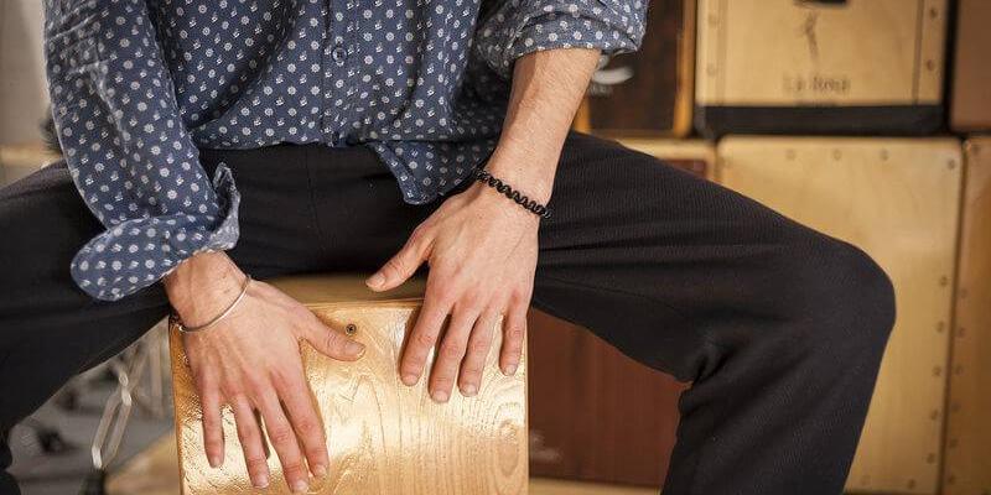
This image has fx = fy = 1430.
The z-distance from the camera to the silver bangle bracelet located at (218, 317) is 110 centimeters.
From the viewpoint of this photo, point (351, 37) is 117 centimeters away.
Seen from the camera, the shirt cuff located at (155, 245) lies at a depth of 107 centimeters.
